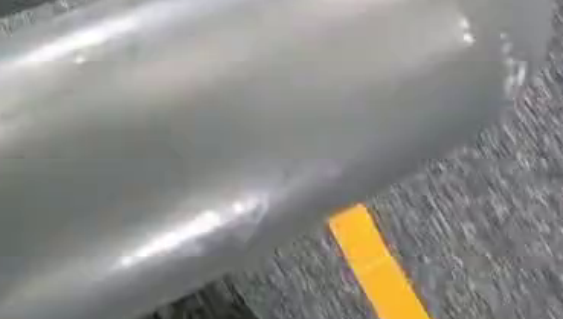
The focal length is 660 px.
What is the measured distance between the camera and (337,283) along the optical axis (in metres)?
0.200

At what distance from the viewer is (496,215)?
18.4 centimetres

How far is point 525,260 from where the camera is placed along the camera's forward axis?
18.3cm

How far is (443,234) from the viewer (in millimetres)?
189

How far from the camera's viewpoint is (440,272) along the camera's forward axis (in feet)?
0.625
